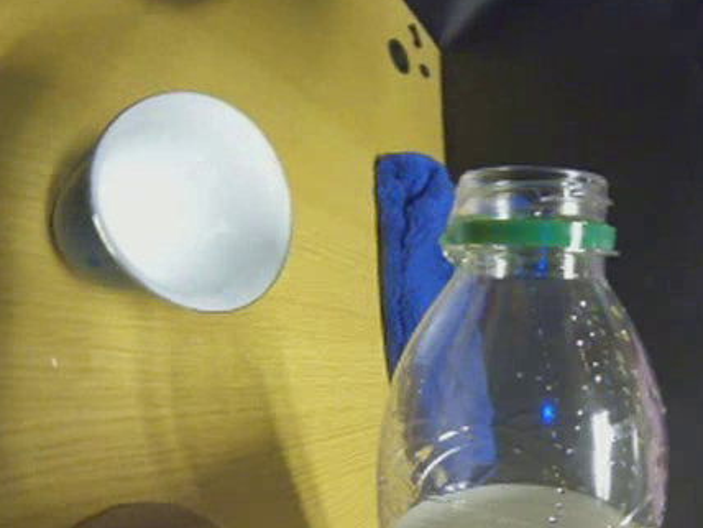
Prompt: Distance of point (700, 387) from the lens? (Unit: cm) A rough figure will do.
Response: around 37 cm

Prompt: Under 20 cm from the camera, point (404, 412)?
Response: yes

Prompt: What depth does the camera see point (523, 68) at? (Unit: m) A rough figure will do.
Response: around 0.50 m

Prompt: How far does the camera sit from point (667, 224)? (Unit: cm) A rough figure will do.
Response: around 41 cm

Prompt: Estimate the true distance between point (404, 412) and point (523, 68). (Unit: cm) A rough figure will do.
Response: around 51 cm

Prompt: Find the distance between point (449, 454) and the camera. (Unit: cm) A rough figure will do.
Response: around 9 cm

